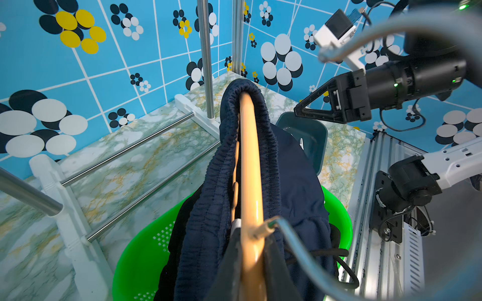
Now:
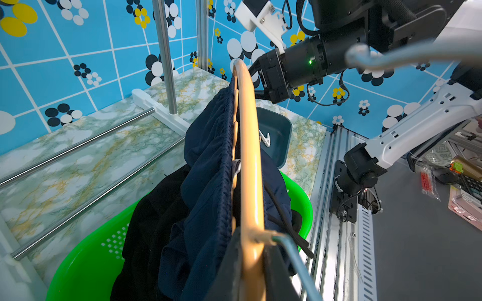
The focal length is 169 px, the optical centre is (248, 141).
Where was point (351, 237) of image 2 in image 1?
[395, 259]
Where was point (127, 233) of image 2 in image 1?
[173, 229]
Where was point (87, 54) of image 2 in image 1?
[141, 65]
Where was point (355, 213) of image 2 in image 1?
[400, 232]
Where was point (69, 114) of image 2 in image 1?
[125, 117]
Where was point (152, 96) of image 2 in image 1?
[191, 100]
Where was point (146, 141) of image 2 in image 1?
[186, 142]
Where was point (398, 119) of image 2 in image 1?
[459, 127]
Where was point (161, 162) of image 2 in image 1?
[199, 163]
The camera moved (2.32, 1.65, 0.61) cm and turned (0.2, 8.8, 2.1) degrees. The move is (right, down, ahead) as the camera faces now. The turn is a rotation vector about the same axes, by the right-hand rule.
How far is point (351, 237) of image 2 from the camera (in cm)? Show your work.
In image 1: (395, 259)
Lens distortion: small, but non-square pixels can throw off triangulation
Estimated depth ≈ 42.8 cm
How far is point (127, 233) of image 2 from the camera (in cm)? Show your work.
In image 1: (173, 229)
Lens distortion: small, but non-square pixels can throw off triangulation
Estimated depth ≈ 28.6 cm
